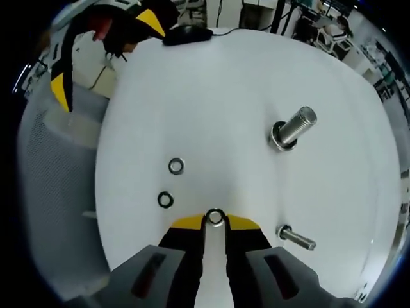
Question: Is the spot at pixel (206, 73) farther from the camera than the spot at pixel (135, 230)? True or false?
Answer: true

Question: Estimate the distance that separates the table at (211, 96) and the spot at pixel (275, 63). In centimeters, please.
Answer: around 15.8 centimeters

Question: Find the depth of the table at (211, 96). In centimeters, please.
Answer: around 17.2 centimeters

